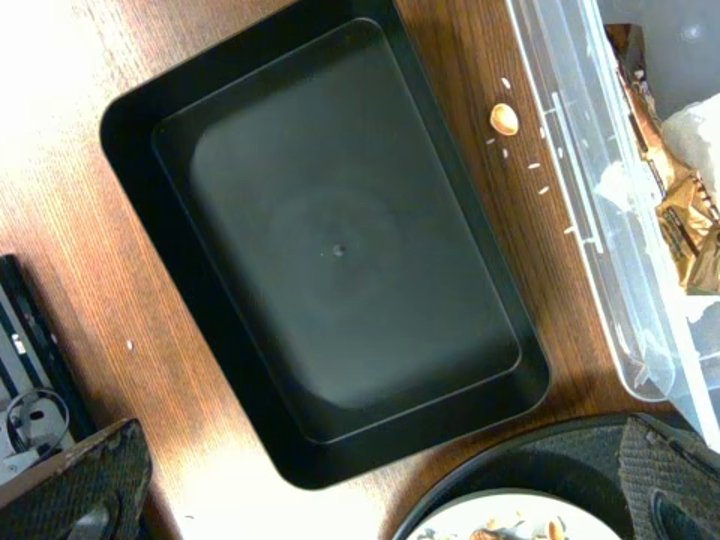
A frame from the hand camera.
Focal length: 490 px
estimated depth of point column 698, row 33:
0.273 metres
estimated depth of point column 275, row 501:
0.371 metres
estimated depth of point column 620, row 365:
0.318 metres
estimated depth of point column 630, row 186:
0.209 metres
